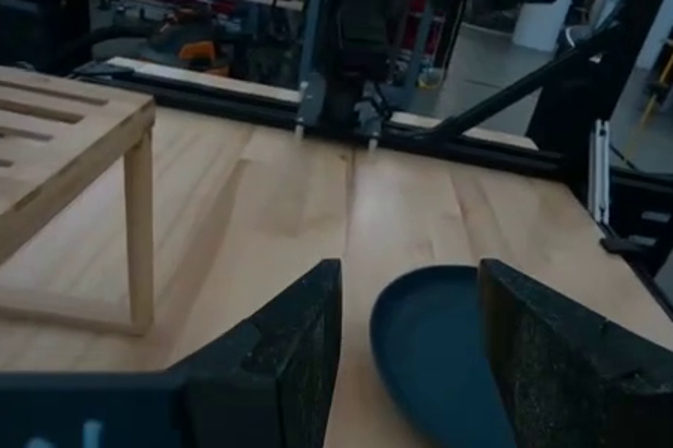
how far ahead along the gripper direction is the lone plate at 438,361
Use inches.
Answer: 7.8
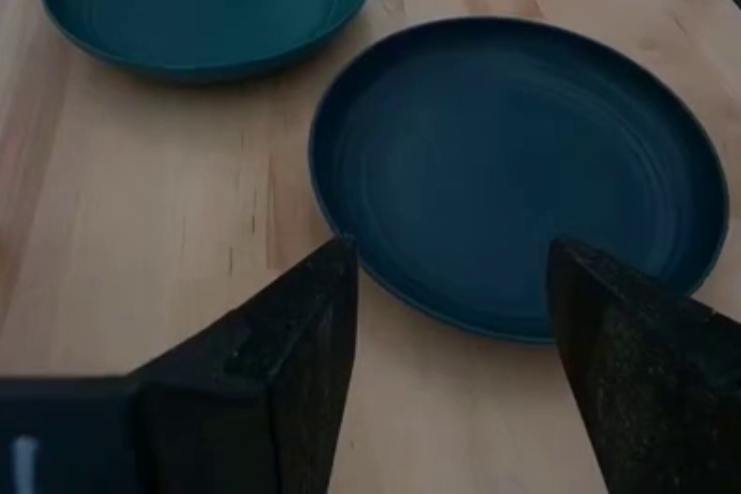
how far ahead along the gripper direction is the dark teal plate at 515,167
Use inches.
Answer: 7.7
